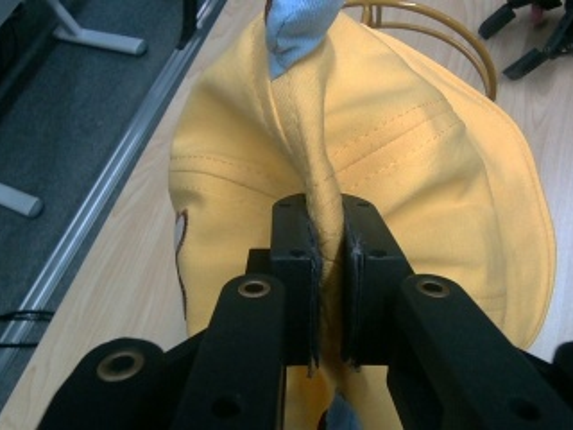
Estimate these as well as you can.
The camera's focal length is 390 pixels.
Query: The surface at <34, 169> and the surface at <475, 283>: which is further from the camera?
Result: The surface at <34, 169>, it's more distant.
Query: Where along the depth axis is the surface at <20, 384>, counting from the camera?
Result: Roughly 444 mm from the viewpoint.
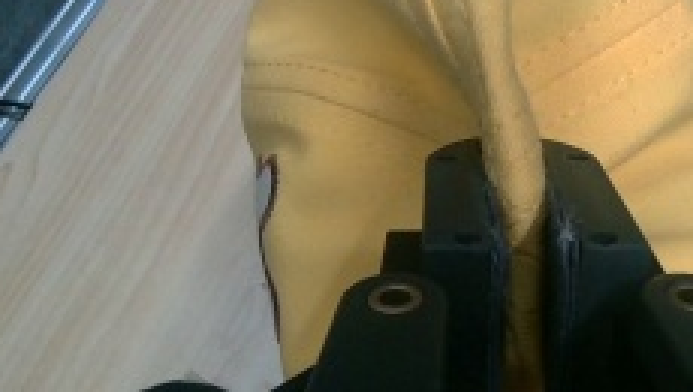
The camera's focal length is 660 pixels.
Query: The surface at <266, 330> and the surface at <628, 101>: which is further from the camera?
Result: The surface at <266, 330>, it's more distant.
Query: Where along the depth axis is the surface at <305, 28>, counting from the camera?
Result: Roughly 149 mm from the viewpoint.
